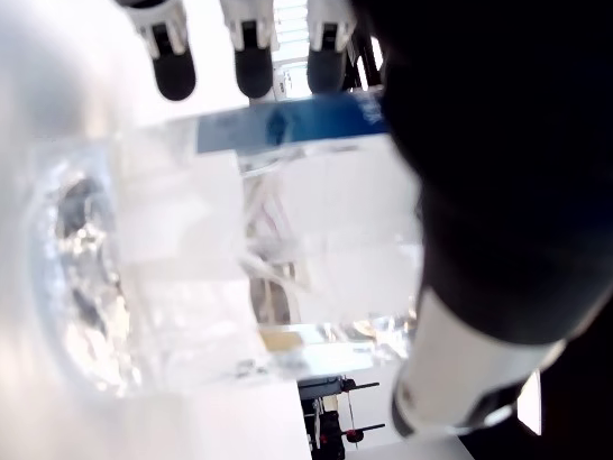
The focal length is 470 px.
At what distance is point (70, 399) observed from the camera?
3.10 inches

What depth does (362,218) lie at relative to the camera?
80 millimetres

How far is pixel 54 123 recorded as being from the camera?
92mm

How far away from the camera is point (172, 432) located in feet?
0.429

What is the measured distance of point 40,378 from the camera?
71 millimetres

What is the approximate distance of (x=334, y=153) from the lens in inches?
3.03

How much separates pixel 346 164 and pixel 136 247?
0.041 m

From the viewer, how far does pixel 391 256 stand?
0.082 m

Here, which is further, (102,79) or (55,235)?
(102,79)

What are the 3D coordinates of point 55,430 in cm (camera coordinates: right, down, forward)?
(-4.7, 3.7, 7.0)

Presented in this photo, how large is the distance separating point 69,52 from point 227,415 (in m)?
0.171

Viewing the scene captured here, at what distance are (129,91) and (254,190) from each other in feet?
0.328

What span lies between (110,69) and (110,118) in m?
0.019

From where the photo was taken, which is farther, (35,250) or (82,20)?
(82,20)

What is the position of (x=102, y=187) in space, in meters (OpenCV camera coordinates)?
(-0.038, -0.008, 0.082)

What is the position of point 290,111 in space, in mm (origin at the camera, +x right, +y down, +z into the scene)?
(-3, -21, 82)

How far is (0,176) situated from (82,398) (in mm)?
48

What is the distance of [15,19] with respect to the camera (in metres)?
0.074

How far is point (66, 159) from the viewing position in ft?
0.276

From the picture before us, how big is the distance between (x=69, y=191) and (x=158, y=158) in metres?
0.020

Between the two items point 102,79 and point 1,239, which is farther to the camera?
point 102,79
